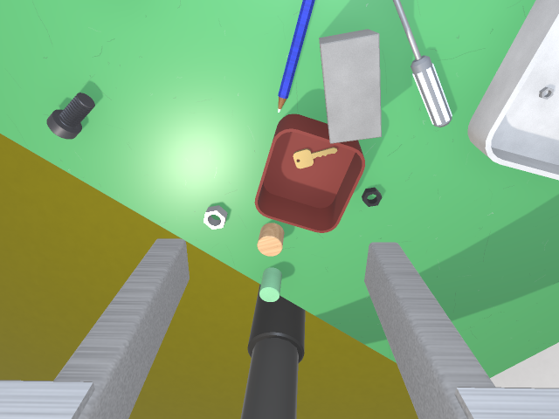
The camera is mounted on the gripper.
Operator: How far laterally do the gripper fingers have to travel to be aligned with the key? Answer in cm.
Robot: Right: 3.3 cm.
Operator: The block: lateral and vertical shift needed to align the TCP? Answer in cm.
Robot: Right: 6.0 cm, then up: 4.2 cm.
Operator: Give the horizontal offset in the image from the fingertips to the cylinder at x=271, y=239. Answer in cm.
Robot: Left: 1.0 cm.
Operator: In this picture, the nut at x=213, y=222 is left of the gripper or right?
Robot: Left.
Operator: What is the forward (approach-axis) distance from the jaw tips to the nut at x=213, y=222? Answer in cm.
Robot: About 30.4 cm.
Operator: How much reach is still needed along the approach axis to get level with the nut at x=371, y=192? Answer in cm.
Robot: About 27.7 cm.
